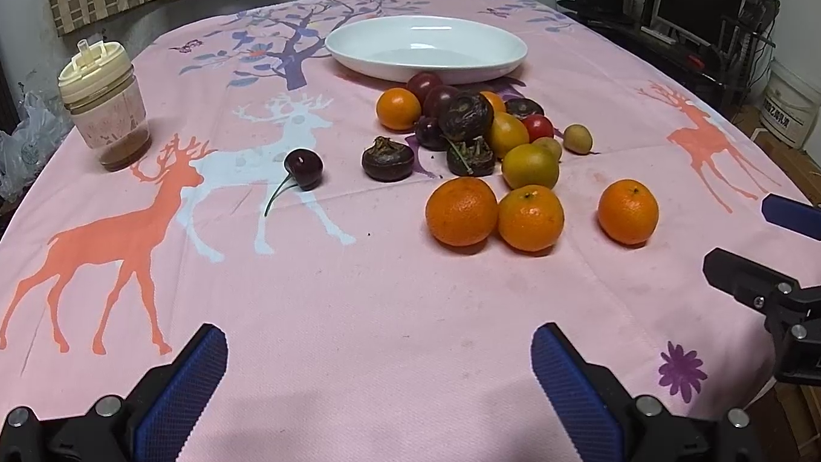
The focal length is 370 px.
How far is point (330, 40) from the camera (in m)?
0.429
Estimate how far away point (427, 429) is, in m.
0.143
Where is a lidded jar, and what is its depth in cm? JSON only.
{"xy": [103, 111], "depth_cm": 26.5}
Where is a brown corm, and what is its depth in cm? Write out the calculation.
Position in the image: (387, 159)
Edge pixels: (363, 151), (412, 171)
Apparent size = √((412 − 363)² + (171 − 151)²) = 53 px
Real size ≈ 3.8 cm
Distance = focal length × real size / apparent size = 370 × 3.8 / 53 = 26.5 cm
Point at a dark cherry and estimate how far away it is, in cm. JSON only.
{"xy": [304, 169], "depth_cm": 25.6}
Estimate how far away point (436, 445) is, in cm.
13.6
